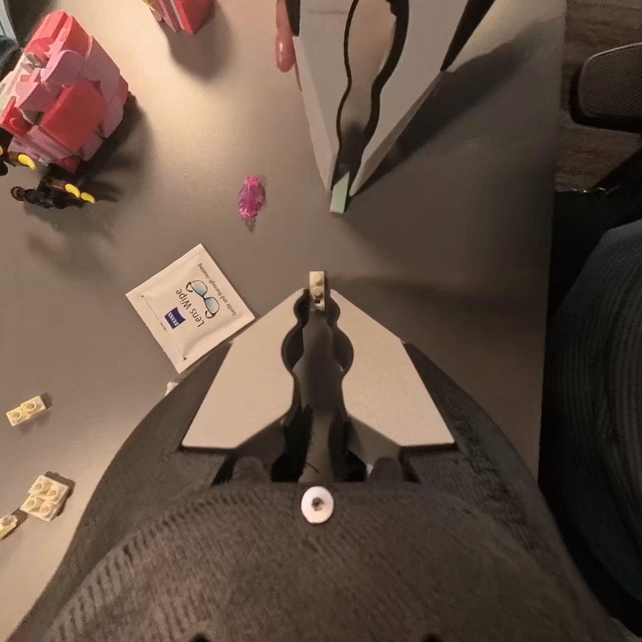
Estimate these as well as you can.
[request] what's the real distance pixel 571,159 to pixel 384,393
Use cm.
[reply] 129.3 cm.
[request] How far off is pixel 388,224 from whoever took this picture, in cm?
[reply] 16.0 cm.
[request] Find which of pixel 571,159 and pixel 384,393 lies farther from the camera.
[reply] Pixel 571,159.
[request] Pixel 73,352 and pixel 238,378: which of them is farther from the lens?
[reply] Pixel 73,352.
